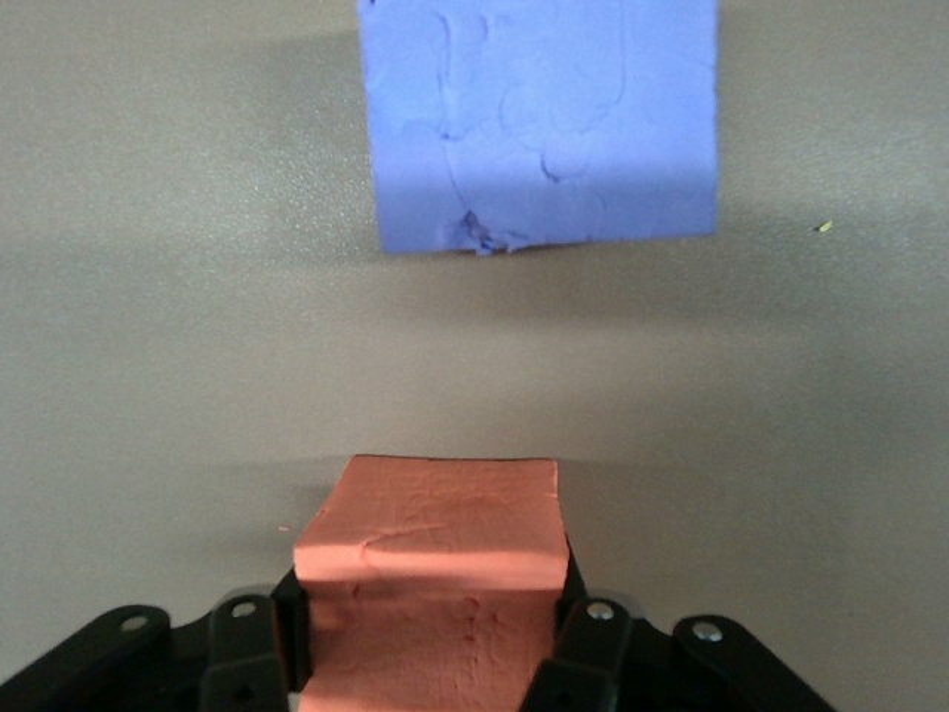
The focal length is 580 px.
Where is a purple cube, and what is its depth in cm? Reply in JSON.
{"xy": [541, 120], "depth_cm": 10.0}
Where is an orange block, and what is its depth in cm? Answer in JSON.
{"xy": [433, 570], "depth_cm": 12.2}
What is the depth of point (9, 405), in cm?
17.7
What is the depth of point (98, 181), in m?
0.16
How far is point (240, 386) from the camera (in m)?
0.17
